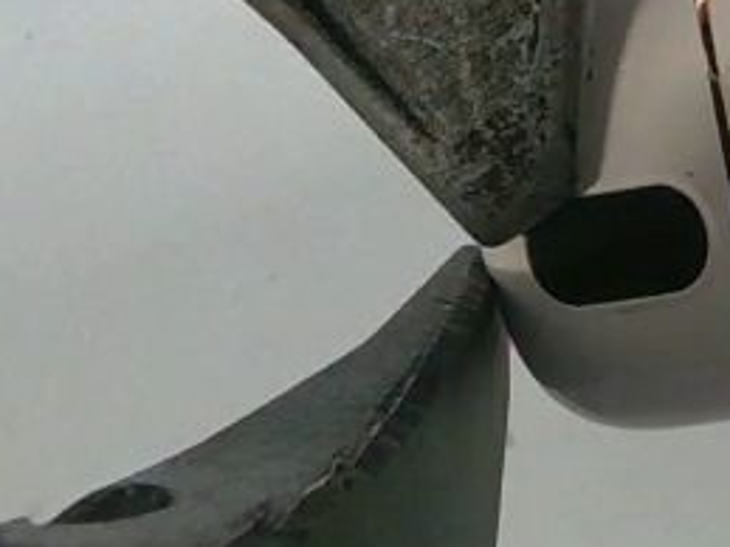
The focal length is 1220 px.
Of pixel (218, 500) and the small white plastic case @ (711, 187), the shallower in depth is pixel (218, 500).
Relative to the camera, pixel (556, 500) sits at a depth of 39.2 cm.
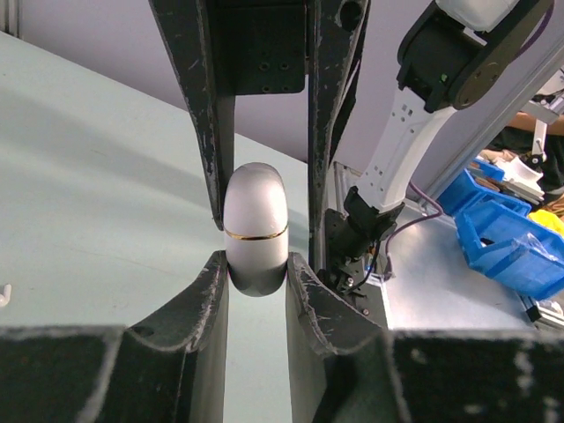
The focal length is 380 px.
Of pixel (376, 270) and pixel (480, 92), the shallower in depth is pixel (480, 92).
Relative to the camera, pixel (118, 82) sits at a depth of 85.6 cm.
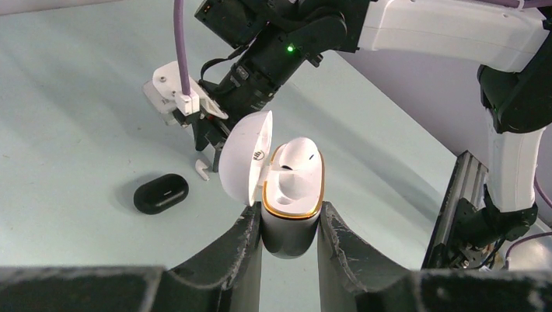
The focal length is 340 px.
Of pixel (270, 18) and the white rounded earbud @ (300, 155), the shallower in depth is the white rounded earbud @ (300, 155).
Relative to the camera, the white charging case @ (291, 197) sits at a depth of 12.2 cm.
